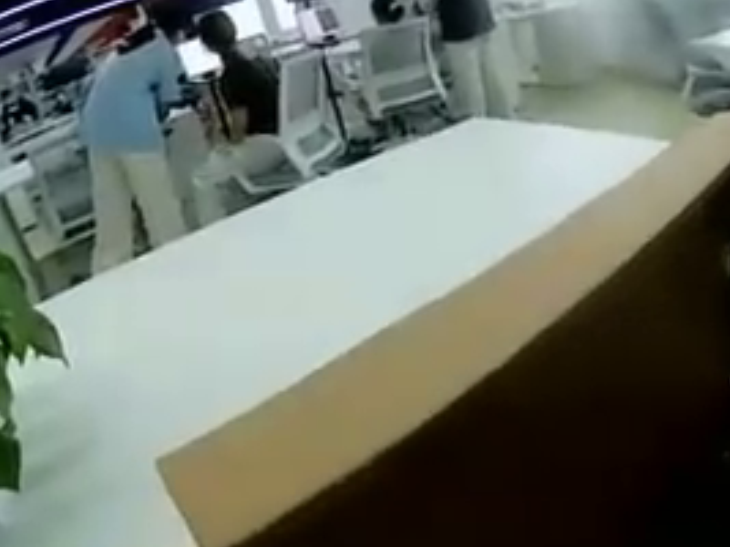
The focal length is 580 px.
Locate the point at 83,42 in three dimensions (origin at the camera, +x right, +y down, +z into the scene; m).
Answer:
(-2.829, -2.482, 5.159)

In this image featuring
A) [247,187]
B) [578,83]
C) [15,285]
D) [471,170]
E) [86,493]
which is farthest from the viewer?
[578,83]

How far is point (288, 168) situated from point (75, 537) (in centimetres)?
224.4

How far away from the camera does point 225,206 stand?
2.756 m

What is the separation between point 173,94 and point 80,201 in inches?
28.80

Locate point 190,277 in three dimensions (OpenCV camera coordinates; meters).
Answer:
(-0.260, 0.006, 0.831)

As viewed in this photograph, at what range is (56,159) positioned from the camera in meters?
2.487

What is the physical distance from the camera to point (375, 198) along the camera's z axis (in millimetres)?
960

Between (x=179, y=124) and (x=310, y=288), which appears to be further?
(x=179, y=124)

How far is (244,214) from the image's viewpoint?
1.034 meters

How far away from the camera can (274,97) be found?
243.3cm

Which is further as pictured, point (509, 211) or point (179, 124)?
point (179, 124)

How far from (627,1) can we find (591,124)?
5.150 ft

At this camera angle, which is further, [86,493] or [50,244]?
[50,244]

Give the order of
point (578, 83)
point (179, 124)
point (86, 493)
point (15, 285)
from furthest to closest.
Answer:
point (578, 83), point (179, 124), point (86, 493), point (15, 285)

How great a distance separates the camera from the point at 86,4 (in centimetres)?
502.7

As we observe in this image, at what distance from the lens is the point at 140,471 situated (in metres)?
0.464

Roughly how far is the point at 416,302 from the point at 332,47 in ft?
10.405

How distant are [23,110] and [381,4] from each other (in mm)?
4059

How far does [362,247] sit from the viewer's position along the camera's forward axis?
2.606 ft

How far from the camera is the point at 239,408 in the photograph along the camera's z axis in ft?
1.723

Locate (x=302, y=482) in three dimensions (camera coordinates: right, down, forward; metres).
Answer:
(-0.011, 0.038, 0.100)

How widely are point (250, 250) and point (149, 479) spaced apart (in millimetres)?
477
